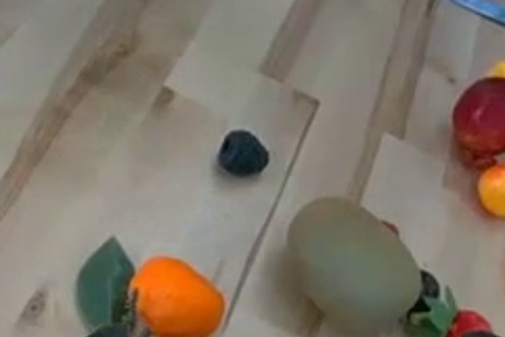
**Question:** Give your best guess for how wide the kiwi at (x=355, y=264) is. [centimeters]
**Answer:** 7.2 cm.

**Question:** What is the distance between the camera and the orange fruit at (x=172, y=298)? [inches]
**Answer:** 11.3 in.

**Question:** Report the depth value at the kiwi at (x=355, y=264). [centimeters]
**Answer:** 31.8 cm.

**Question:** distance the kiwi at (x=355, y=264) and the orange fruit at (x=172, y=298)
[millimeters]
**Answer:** 89 mm.

